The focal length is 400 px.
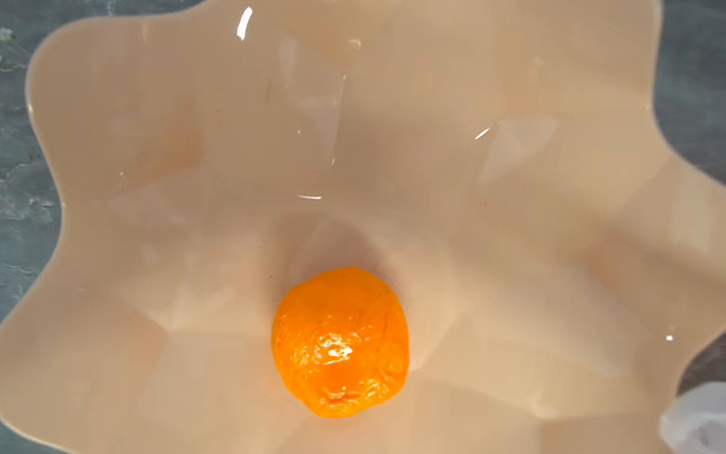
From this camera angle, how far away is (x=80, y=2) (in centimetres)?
19.0

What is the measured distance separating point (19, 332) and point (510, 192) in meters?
0.191

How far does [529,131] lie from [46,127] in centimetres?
17.1

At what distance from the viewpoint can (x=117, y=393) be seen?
143 mm

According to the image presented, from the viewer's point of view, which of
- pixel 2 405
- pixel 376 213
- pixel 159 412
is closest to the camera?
pixel 2 405

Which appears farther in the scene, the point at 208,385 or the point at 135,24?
the point at 208,385

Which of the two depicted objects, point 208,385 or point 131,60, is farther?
point 208,385

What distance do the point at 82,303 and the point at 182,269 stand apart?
0.038 m

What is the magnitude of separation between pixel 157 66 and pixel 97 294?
79 millimetres

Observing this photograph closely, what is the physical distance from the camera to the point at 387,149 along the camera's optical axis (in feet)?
0.607

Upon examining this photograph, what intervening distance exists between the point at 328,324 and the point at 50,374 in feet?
0.314

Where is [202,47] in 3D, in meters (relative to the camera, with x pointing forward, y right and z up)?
(0.145, -0.056, 0.058)

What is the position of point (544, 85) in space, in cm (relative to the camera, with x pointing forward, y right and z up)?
(15.8, 6.9, 4.9)

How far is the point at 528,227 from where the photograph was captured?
18.0cm

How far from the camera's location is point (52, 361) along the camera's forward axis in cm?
13.0

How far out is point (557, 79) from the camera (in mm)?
156

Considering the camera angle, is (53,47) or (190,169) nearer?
(53,47)

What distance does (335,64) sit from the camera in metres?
0.166

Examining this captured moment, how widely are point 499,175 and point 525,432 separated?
10.6 centimetres

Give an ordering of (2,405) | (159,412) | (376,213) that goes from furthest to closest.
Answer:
(376,213) > (159,412) > (2,405)

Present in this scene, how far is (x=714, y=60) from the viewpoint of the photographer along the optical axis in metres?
0.203

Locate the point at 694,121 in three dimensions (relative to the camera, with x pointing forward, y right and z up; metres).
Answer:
(0.202, 0.161, 0.047)

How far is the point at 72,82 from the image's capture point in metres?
0.126
